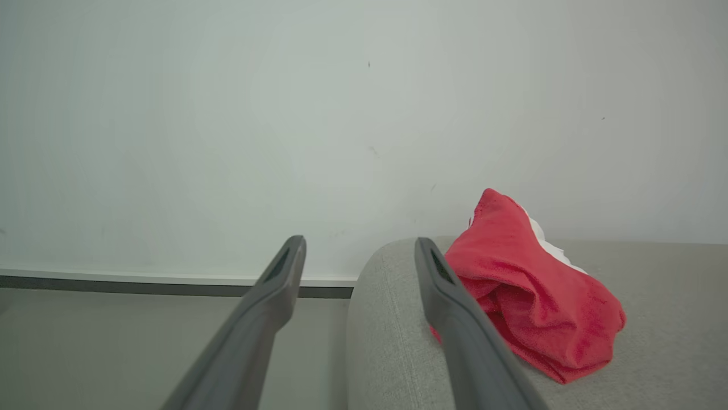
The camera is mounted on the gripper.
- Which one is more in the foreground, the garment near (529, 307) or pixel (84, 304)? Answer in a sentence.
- The closer one is the garment near (529, 307).
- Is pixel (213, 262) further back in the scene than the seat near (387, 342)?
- yep
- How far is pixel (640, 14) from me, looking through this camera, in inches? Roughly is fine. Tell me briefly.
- 20 inches from the camera.
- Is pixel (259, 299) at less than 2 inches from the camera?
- nope
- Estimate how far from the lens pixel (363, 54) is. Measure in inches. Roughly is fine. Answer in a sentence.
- Pixel (363, 54) sits about 21 inches away.
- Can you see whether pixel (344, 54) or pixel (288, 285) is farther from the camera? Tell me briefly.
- Pixel (344, 54), by depth.
